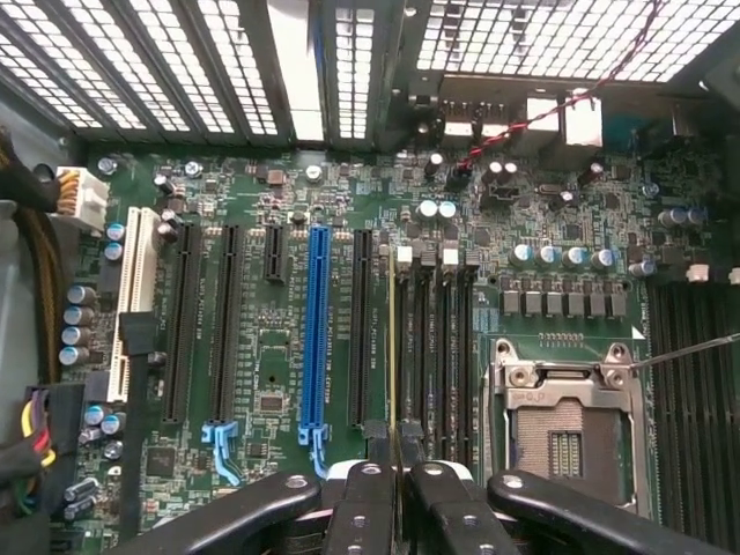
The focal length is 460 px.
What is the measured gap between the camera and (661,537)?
0.269ft

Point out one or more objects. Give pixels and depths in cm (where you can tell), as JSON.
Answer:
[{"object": "empty processor socket", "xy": [568, 427], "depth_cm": 20.7}, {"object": "ram", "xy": [392, 347]}]

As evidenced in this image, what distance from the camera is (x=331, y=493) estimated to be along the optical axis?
103 millimetres

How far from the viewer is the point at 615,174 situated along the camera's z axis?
23.0cm

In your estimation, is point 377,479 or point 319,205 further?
point 319,205

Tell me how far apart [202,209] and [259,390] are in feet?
0.30

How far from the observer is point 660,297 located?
0.22m

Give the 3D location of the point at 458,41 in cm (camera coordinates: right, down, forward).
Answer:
(3.5, -9.4, 17.6)

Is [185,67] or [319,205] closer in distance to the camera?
[185,67]

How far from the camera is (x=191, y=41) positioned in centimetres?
15.0

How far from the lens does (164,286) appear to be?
0.699 ft

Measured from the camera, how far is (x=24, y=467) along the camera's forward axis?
148 mm

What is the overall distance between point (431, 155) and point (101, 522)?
221 mm

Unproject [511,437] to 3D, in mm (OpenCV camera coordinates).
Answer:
(65, 70, 205)

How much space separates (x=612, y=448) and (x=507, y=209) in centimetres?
12.1

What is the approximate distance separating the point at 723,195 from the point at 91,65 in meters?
0.28

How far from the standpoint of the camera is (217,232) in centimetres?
21.7

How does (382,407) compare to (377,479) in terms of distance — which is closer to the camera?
(377,479)
